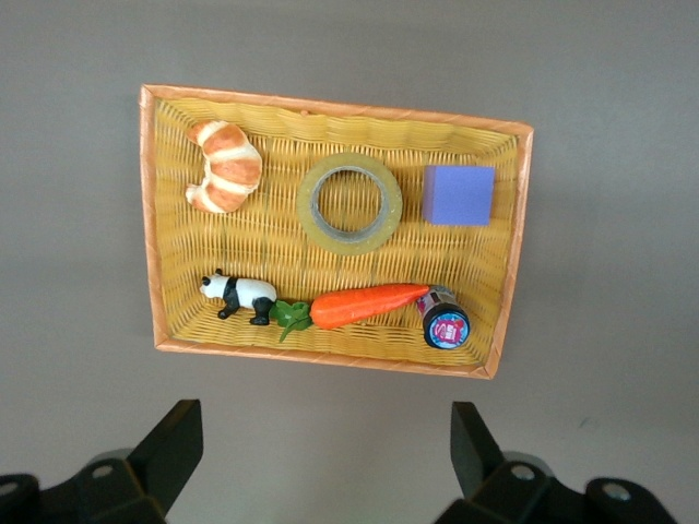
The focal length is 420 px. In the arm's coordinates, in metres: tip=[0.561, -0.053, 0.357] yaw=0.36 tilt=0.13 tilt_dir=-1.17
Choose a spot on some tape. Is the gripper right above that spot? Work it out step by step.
Tape: at (343, 242)
Going straight down, the gripper lands at: (342, 254)
Gap right in the image ~ 0.002 m
Gap up in the image ~ 0.022 m
Image right, in the arm's axes = (cos(yaw), sin(yaw)) = (cos(0.36), sin(0.36)) = (0.936, 0.352)
Image up, in the arm's axes = (-sin(yaw), cos(yaw)) = (-0.352, 0.936)
Move = gap right * image right + gap up * image up = 0.002 * (0.936, 0.352) + 0.022 * (-0.352, 0.936) = (-0.006, 0.021) m
Goal = tip + move = (0.561, -0.053) + (-0.006, 0.021) = (0.555, -0.032) m
Length of the move = sqrt((-0.006)**2 + 0.021**2) = 0.022 m
Lined up (within 0.02 m)? 0.022 >= 0.02, so no
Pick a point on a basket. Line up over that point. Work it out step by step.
Basket: at (260, 242)
Going straight down, the gripper lands at: (342, 254)
Gap right in the image ~ -0.098 m
Gap up in the image ~ 0.017 m
Image right, in the arm's axes = (cos(yaw), sin(yaw)) = (cos(0.36), sin(0.36)) = (0.936, 0.352)
Image up, in the arm's axes = (-sin(yaw), cos(yaw)) = (-0.352, 0.936)
Move = gap right * image right + gap up * image up = -0.098 * (0.936, 0.352) + 0.017 * (-0.352, 0.936) = (-0.098, -0.019) m
Goal = tip + move = (0.561, -0.053) + (-0.098, -0.019) = (0.463, -0.072) m
Length of the move = sqrt((-0.098)**2 + (-0.019)**2) = 0.100 m
Lined up before the move (within 0.02 m)? 0.100 >= 0.02, so no
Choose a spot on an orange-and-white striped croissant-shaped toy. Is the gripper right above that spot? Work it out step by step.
Orange-and-white striped croissant-shaped toy: at (234, 163)
Going straight down, the gripper lands at: (342, 254)
Gap right in the image ~ -0.109 m
Gap up in the image ~ 0.110 m
Image right, in the arm's axes = (cos(yaw), sin(yaw)) = (cos(0.36), sin(0.36)) = (0.936, 0.352)
Image up, in the arm's axes = (-sin(yaw), cos(yaw)) = (-0.352, 0.936)
Move = gap right * image right + gap up * image up = -0.109 * (0.936, 0.352) + 0.110 * (-0.352, 0.936) = (-0.141, 0.065) m
Goal = tip + move = (0.561, -0.053) + (-0.141, 0.065) = (0.420, 0.012) m
Length of the move = sqrt((-0.141)**2 + 0.065**2) = 0.155 m
Lined up (within 0.02 m)? 0.155 >= 0.02, so no
